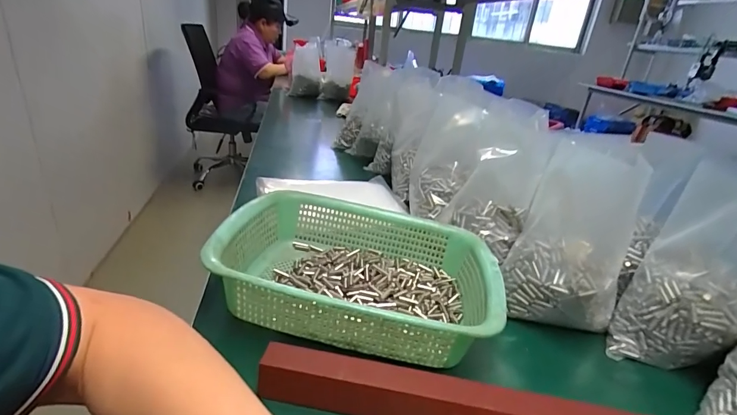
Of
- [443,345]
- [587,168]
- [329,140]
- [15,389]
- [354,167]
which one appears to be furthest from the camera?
[329,140]

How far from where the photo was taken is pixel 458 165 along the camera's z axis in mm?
647

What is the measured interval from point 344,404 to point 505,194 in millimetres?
348

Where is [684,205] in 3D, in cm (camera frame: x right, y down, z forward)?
(35.0, -0.2, 42.5)

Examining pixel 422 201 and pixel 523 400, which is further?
pixel 422 201

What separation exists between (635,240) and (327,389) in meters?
0.42

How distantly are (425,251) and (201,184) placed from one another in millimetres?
2202

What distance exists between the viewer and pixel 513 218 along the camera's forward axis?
523 millimetres

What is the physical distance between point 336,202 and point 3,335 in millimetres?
370

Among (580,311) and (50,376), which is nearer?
(50,376)

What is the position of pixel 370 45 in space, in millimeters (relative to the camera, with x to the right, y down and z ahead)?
(8, -720, 1727)

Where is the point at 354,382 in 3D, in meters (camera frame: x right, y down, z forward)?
(-0.011, 0.139, 0.312)

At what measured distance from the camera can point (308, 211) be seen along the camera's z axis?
0.54m

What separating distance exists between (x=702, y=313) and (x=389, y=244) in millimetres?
346

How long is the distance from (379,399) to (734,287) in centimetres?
39.1

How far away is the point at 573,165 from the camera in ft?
1.43

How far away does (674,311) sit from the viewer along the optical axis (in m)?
0.40

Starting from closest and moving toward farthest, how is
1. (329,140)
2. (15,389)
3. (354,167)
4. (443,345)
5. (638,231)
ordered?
(15,389), (443,345), (638,231), (354,167), (329,140)

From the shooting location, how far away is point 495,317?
0.35 meters

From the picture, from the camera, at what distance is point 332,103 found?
1700 mm

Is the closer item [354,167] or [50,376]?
[50,376]

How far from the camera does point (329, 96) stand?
1669mm

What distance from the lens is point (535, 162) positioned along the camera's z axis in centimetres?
49.5
